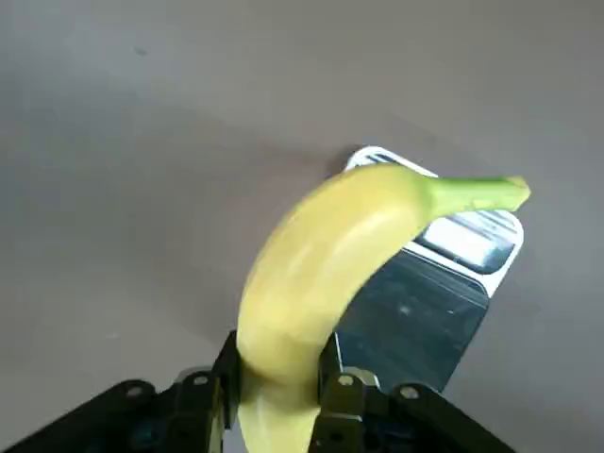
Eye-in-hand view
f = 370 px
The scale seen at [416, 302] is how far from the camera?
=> 10.8 in
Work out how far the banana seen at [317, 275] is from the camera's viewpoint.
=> 5.5 in
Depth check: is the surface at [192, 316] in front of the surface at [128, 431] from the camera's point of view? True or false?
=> False
